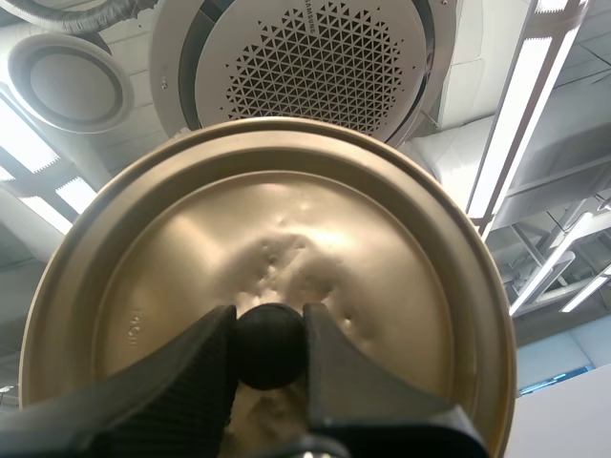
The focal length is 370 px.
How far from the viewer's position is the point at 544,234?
377.6 cm

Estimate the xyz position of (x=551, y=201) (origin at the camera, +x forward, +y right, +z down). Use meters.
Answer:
(2.656, 1.724, -0.189)

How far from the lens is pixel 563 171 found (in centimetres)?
234.6

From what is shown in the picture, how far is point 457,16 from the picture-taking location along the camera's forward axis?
123.3cm

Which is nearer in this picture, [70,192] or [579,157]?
[70,192]

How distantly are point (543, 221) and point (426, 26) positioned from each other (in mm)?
3161

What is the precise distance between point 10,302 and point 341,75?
93.45 inches

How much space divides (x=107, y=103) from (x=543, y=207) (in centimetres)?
281.0

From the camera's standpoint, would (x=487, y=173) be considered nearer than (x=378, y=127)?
No

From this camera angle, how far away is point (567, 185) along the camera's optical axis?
251.7cm

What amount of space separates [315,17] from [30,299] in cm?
232.5

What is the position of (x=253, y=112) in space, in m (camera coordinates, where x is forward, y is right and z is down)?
(1.206, -0.192, -0.377)

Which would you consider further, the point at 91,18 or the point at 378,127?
the point at 378,127

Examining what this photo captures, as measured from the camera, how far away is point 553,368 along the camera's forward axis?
4930 mm

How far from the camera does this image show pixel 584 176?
2494 millimetres

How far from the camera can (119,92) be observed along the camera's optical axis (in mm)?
1174

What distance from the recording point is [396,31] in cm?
113.2

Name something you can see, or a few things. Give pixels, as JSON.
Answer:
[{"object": "gold lid", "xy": [285, 268]}]
